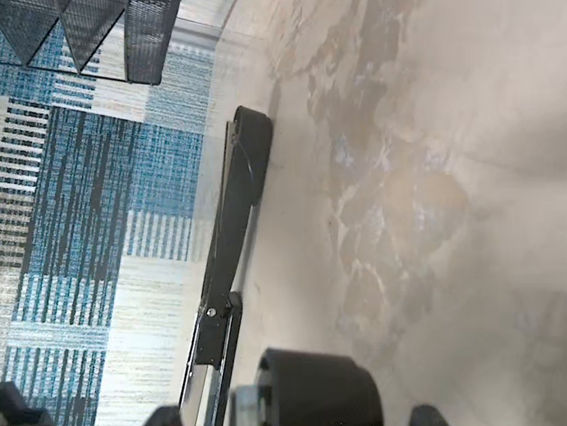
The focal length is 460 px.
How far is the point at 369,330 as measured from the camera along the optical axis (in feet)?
0.58

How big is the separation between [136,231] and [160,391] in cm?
25.1

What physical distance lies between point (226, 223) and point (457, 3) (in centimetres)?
23.7

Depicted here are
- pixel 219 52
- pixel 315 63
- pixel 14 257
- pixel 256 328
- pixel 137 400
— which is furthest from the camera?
pixel 137 400

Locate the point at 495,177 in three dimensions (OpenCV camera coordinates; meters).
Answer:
(0.056, -0.009, 0.120)

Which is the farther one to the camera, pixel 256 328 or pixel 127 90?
pixel 127 90

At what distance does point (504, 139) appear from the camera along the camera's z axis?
4.67 inches

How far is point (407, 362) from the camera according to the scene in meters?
0.15

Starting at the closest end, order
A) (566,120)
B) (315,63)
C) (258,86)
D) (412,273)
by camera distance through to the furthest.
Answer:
(566,120) < (412,273) < (315,63) < (258,86)

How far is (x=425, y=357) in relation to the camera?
14.2cm

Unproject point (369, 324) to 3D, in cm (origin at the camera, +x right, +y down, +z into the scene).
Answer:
(3.2, 3.8, 17.7)

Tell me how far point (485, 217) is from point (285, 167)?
7.39 inches

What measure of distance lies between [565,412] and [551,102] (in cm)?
6.3

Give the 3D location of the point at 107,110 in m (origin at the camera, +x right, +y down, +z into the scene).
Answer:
(-0.297, -0.164, 0.783)

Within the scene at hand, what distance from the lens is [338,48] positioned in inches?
9.30

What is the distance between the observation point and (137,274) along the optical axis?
79.9cm

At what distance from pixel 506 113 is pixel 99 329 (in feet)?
2.56

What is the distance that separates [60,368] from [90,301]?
4.01 inches

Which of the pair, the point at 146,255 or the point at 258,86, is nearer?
the point at 258,86

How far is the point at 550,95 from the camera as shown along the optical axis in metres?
0.10

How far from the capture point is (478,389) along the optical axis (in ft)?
0.40

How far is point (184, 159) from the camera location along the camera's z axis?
821 millimetres

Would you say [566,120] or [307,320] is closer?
[566,120]
